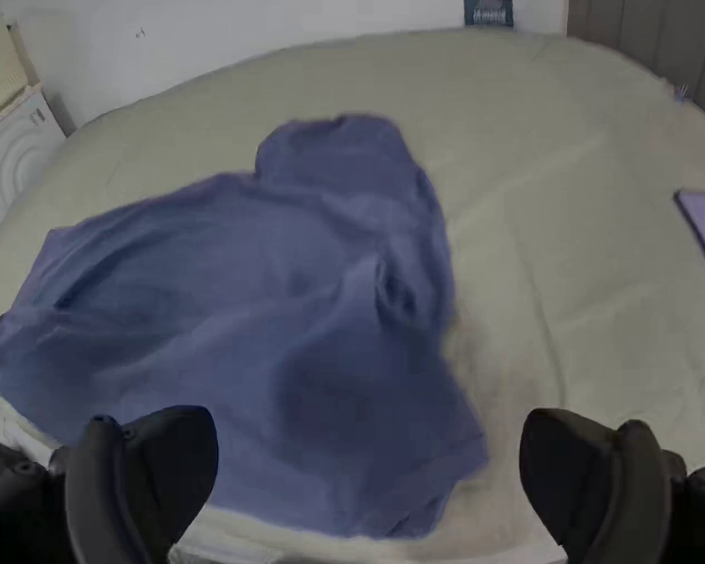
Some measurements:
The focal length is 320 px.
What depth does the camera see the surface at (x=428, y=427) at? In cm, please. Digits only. 16.5
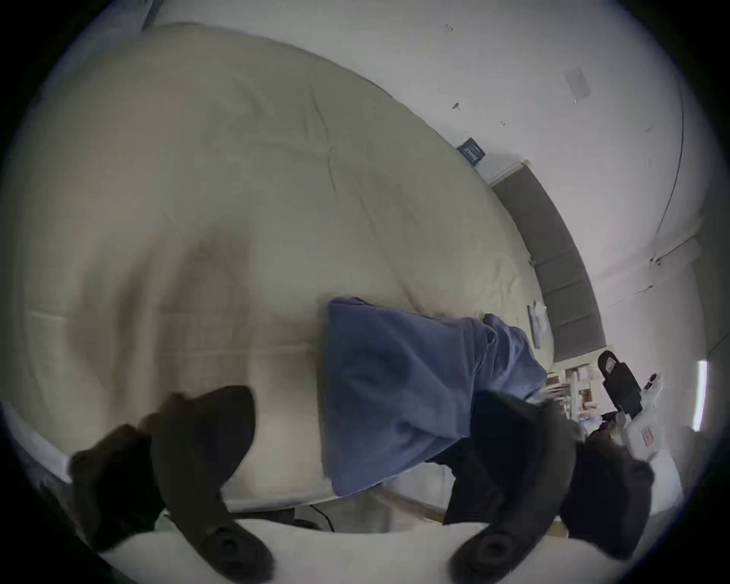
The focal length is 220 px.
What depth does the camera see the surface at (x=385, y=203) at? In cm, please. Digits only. 25.3
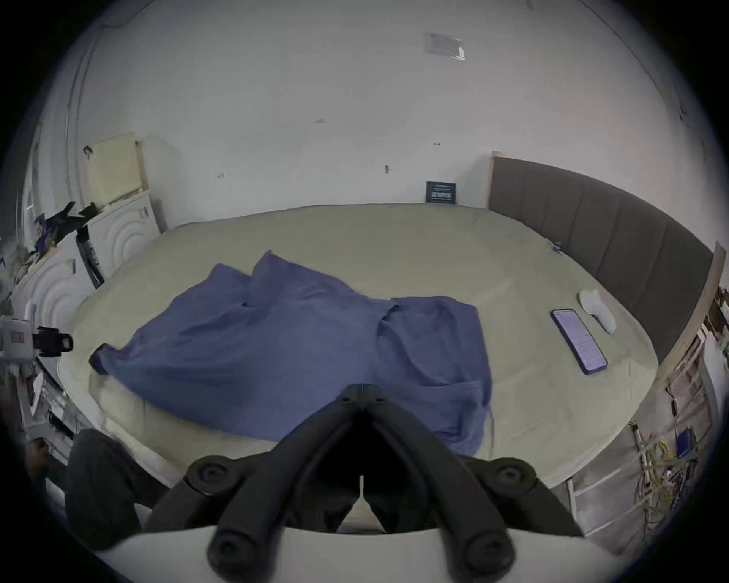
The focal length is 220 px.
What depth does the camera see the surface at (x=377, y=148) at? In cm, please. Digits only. 95.1
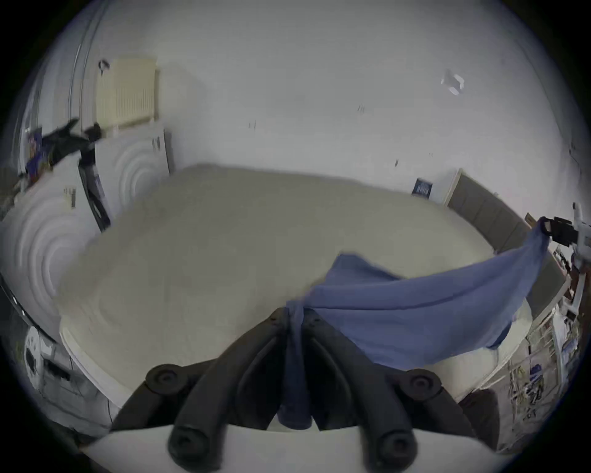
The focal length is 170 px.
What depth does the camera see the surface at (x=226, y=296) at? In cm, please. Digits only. 34.1
